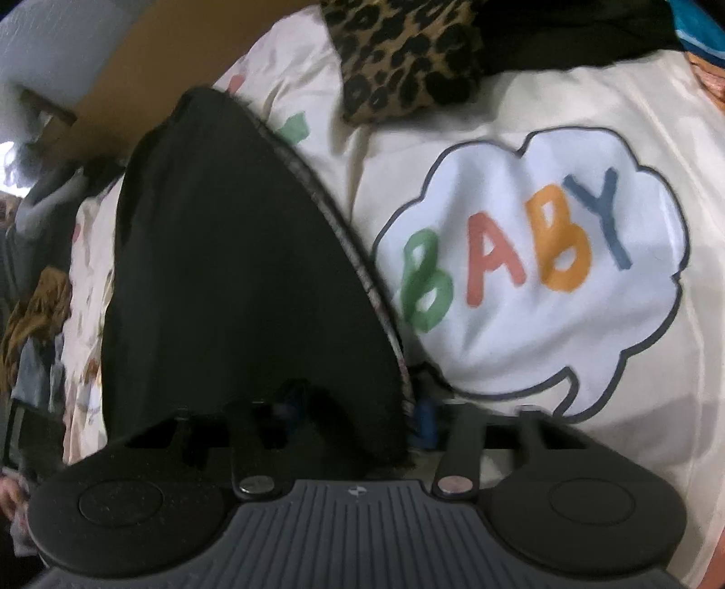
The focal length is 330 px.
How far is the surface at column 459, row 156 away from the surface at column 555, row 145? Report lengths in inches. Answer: Roughly 2.1 in.
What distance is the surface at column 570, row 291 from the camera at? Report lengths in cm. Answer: Roughly 12.2 cm.
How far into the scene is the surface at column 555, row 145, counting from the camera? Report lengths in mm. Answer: Roughly 134 mm.
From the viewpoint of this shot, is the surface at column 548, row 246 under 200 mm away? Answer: Yes.
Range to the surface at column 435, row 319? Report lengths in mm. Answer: Roughly 151 mm.
